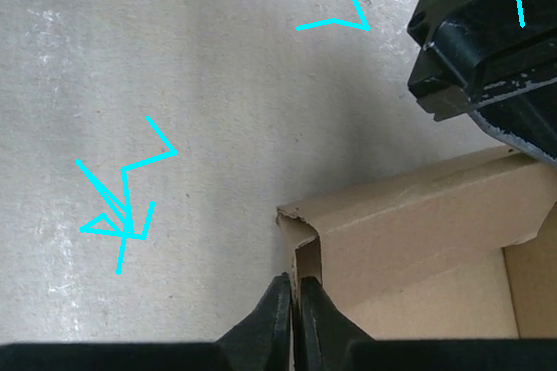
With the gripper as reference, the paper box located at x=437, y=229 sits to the right.
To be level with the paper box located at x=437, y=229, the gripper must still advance 0.9 centimetres.
